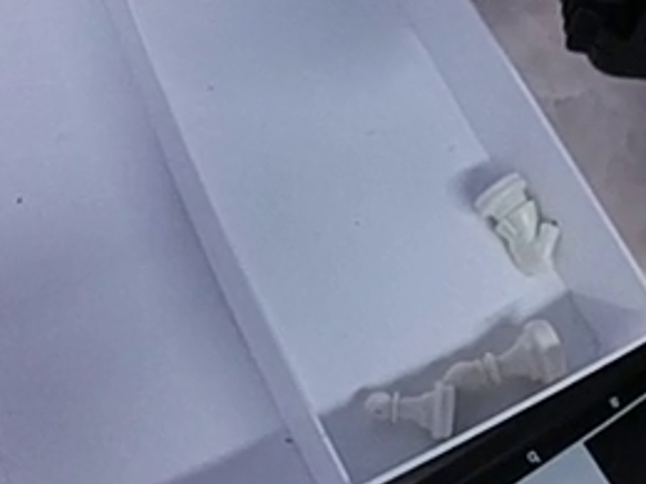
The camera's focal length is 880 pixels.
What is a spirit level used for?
It is used to check whether a surface is level or upright.
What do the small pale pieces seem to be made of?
They look like they are made of plastic.
What's the distance from my viewpoint to the loose off-white figurines seen at <523, 222>, in inches? Number only.
11
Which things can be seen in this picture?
There are three pale chess pieces, a white tray with a divider, the corner of a lettered chessboard, and a dark object at the top right.
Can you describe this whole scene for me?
A shallow white tray with a raised divider fills most of the view, and three pale chess pieces lie on their sides at its lower right end. Part of a chessboard with a black border and letters shows at the bottom right corner. A dark object sits on a mottled greyish surface at the top right.
What's the spatial distance between the point at <279, 13> and the loose off-white figurines seen at <523, 222>, in inches? Number only.
4
What's the depth of the point at <63, 93> in this frame, in inches? Number only.
11
Can you tell how far the point at <207, 428> is from the camera, in inches? Number only.
9
